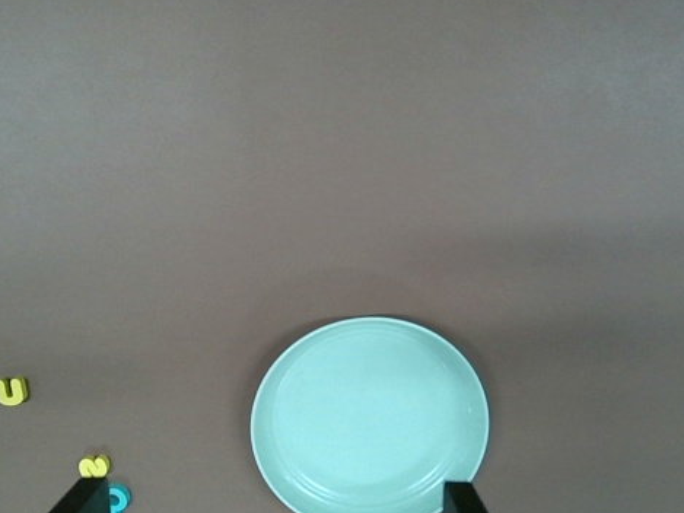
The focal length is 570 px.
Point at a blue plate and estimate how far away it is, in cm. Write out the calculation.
Position in the image: (368, 416)
Opposite edges: (287, 506), (449, 344)
Size in pixels = √((449 − 287)² + (506 − 344)²) = 229 px
True size ≈ 19.9 cm
Depth = focal length × true size ÷ size in pixels = 570 × 19.9 ÷ 229 = 49.5 cm
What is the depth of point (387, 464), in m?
0.498
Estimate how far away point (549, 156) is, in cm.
44.4
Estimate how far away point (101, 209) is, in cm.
45.4
